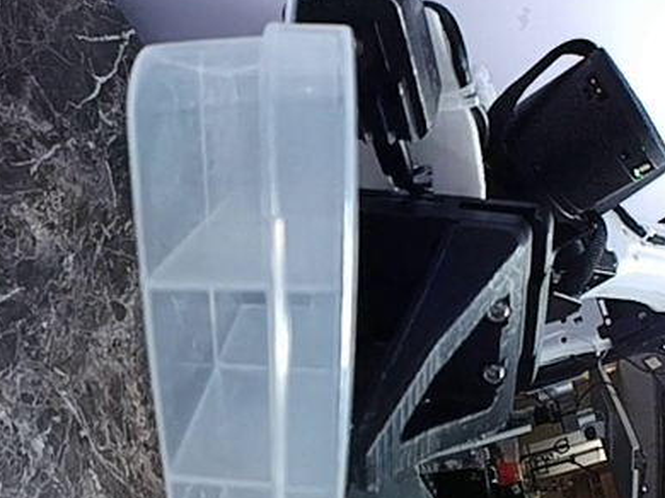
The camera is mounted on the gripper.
From the camera's viewpoint, the farther of the spot at [104, 150] and the spot at [476, 23] is the spot at [476, 23].
From the spot at [476, 23] to the spot at [104, 150] it is 432 mm.
In the real scene, the spot at [584, 161] and the spot at [219, 461] are separated by 209 mm, point to point.
The distance between the lens and the spot at [19, 227] is 337 mm.
